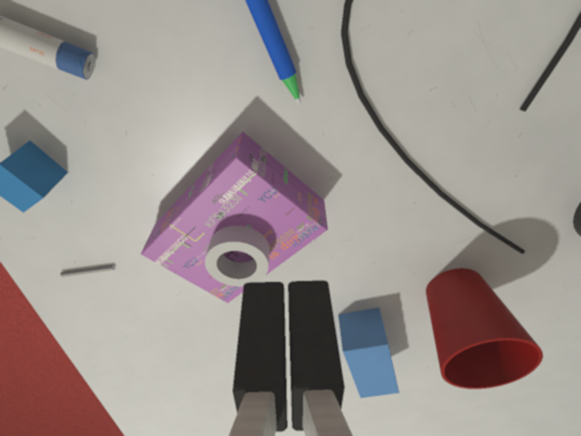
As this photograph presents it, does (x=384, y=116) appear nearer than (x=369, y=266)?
Yes

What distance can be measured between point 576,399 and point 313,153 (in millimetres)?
597

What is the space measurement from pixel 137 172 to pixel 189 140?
57 millimetres

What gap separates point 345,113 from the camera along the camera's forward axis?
0.264 meters

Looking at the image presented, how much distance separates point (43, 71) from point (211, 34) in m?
0.123

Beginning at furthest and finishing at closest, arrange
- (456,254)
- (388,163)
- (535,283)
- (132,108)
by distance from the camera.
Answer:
(535,283), (456,254), (388,163), (132,108)

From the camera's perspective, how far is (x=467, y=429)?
613 mm

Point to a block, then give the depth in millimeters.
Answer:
(28,176), 264 millimeters

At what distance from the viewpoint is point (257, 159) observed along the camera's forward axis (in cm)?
26.1

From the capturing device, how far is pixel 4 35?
8.49 inches

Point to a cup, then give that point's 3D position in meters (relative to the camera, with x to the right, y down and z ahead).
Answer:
(474, 323), at (0.160, 0.092, 0.306)

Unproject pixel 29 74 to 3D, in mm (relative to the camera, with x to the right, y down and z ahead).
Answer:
(-183, -101, 247)

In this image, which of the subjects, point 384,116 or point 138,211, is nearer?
point 384,116

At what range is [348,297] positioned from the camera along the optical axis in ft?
1.297

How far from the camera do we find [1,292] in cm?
170.7

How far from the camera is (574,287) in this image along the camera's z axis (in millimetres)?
384

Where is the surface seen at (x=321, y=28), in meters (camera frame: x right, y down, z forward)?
(0.020, -0.123, 0.229)

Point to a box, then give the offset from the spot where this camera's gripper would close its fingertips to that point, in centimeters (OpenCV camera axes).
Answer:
(232,202), offset (-4.2, -3.7, 16.1)

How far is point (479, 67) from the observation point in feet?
0.798

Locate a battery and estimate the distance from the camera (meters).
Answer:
(45, 49), 0.221 meters

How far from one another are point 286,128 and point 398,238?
15.6cm
